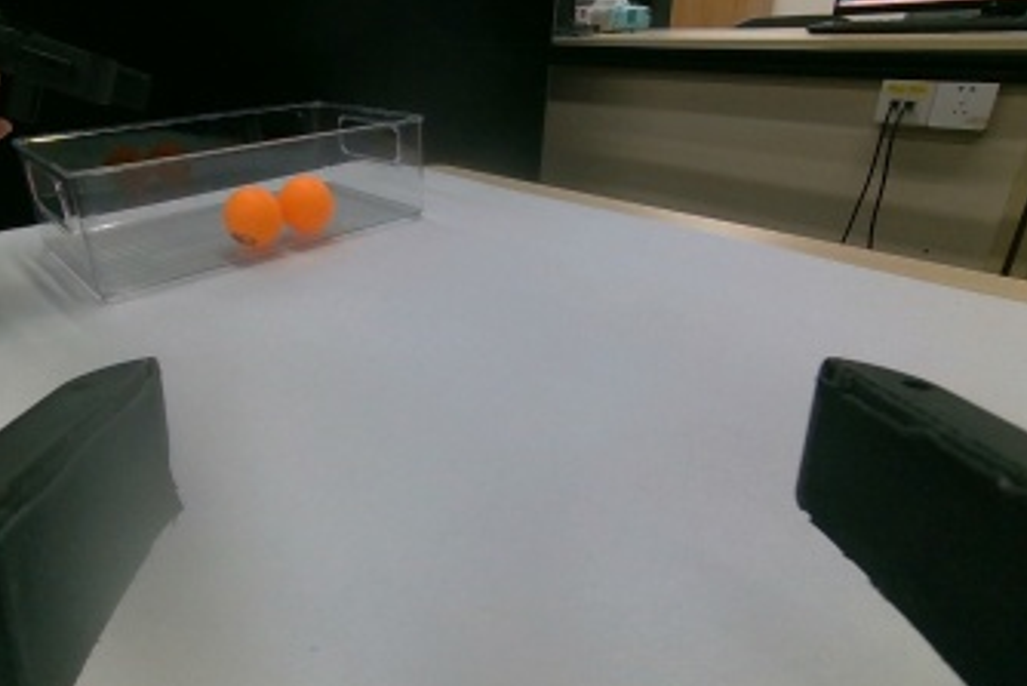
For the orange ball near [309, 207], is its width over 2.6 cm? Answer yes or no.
Yes
